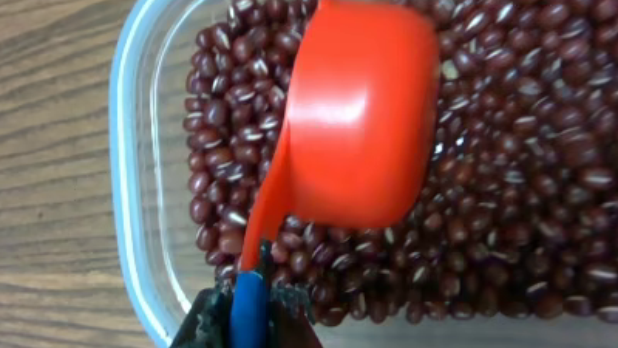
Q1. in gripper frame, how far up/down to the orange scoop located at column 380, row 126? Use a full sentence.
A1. The up/down offset of the orange scoop located at column 380, row 126 from the tool axis, in the gripper's frame, is 25 millimetres up.

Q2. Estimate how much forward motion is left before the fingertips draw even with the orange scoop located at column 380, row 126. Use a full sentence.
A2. The approach depth from the fingertips to the orange scoop located at column 380, row 126 is about 32 millimetres.

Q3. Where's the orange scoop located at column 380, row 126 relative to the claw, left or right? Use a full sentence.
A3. From the hand's current position, the orange scoop located at column 380, row 126 is to the right.

